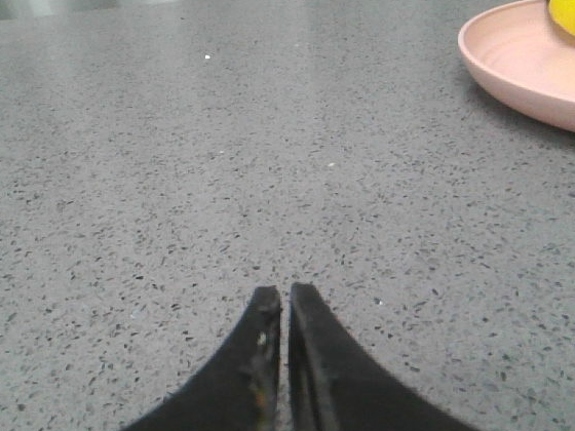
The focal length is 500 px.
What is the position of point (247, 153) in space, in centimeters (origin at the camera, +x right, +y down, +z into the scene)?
(-2.2, -3.4, 27.7)

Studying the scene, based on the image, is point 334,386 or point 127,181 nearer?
point 334,386

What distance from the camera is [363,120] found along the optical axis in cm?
29.7

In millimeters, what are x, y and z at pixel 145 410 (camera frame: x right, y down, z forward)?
(-42, 58, 153)

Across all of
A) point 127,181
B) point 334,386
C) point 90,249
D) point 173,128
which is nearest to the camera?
point 334,386

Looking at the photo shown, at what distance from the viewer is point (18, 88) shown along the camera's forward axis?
39.1 centimetres

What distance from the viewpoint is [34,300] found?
19.6 cm

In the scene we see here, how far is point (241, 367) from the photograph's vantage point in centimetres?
7.7

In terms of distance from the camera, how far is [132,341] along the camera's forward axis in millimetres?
175

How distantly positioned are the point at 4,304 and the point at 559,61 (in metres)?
0.341

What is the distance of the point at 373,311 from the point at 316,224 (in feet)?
0.179

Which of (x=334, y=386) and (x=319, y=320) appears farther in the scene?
(x=319, y=320)

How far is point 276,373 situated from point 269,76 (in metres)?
0.309

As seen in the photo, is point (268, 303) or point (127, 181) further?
point (127, 181)

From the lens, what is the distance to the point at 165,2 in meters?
0.595

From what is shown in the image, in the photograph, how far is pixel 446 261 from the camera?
0.194 m

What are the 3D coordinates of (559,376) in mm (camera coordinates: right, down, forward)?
(79, 47, 151)

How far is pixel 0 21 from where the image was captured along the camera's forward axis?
59.0 cm

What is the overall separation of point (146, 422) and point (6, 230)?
0.683 ft

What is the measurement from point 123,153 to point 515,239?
0.680 feet

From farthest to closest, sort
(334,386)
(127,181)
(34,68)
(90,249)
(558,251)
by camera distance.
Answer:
(34,68)
(127,181)
(90,249)
(558,251)
(334,386)

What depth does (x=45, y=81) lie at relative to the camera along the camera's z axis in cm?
39.9
